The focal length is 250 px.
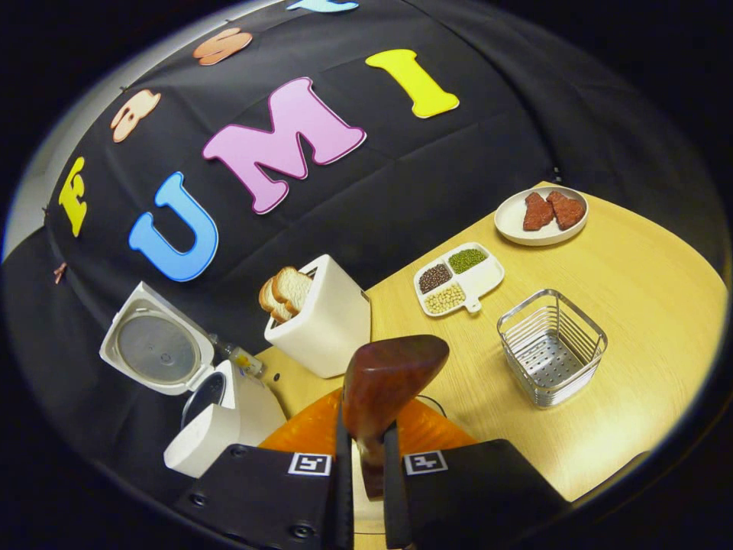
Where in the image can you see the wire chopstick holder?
(552, 347)

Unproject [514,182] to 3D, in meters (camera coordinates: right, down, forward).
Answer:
(0.451, -0.320, 0.602)

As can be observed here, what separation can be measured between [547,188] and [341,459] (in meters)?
0.599

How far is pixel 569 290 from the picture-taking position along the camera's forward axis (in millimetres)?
260

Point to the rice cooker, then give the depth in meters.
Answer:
(210, 428), 0.196 meters

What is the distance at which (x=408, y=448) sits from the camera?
2.87 inches

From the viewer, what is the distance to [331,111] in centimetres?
48.1

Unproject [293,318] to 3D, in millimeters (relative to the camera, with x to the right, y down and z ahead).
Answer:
(-113, 77, 365)

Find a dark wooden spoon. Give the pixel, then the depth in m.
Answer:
(389, 378), 0.073 m

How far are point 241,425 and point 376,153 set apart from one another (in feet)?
2.225

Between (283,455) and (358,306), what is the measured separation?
408mm

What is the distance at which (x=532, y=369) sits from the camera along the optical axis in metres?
0.212

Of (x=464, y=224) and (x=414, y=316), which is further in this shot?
(x=464, y=224)

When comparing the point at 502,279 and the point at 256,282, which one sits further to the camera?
the point at 256,282

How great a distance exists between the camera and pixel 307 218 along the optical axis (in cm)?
61.5

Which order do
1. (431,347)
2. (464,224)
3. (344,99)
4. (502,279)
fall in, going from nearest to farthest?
(431,347) < (502,279) < (344,99) < (464,224)

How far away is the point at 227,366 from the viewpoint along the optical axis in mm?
386

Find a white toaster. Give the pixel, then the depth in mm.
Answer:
(321, 321), 364 mm

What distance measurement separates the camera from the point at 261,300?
0.394m

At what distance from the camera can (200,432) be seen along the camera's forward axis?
19.2cm

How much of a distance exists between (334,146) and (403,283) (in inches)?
16.32
